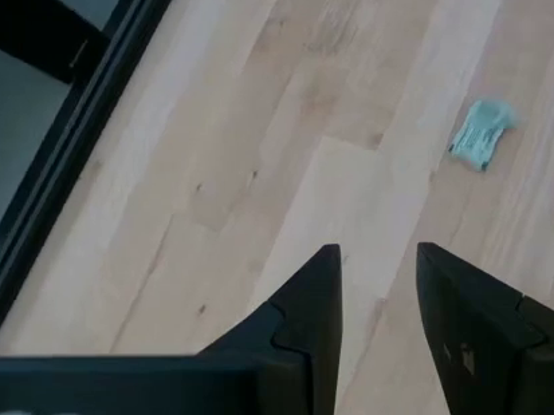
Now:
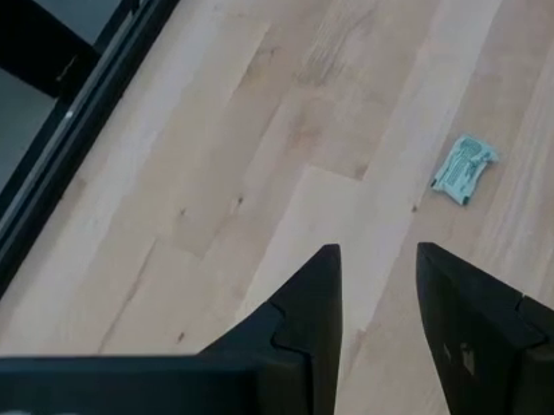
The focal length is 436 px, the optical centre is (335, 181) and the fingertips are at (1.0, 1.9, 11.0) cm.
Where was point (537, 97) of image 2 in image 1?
out of view
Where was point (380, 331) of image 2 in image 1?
[401, 298]
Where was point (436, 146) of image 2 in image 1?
[453, 109]
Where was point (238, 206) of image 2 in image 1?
[253, 180]
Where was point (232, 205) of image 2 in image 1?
[247, 179]
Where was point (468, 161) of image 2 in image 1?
[486, 125]
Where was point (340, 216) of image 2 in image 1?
[355, 187]
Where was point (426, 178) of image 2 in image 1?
[443, 143]
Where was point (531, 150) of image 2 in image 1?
[553, 110]
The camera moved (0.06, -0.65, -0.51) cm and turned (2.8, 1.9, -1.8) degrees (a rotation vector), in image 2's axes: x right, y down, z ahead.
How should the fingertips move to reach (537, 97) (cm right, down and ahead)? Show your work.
Same point in image 1: out of view, so can't triangulate
Estimated depth: about 32.1 cm
Right of the camera: about 15.0 cm
Down from the camera: about -6.3 cm
Offset = (right, down, depth) - fingertips = (15.0, -6.3, 32.1) - (1.0, 1.9, 11.0) = (14.0, -8.2, 21.1) cm
Is that point where the fingertips would close? no
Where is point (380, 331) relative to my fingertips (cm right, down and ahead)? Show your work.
Same point in image 1: (401, 298)
Lens distortion: small
Corrected for the turn = (401, 298) rotated by (-2.8, -1.9, 1.8) degrees = (383, 322)
Disparity in y = 322 - 331 = -9 px, too small to triangulate
Estimated depth: about 29.2 cm
Right of the camera = (x - centre x) * depth / focal length = (380 - 335) * 29.2 / 436 = 3.0 cm
Down from the camera = (y - centre y) * depth / focal length = (331 - 181) * 29.2 / 436 = 10.0 cm
Offset = (right, down, depth) - fingertips = (3.0, 10.0, 29.2) - (1.0, 1.9, 11.0) = (2.0, 8.1, 18.2) cm
Is that point where the fingertips would close? no
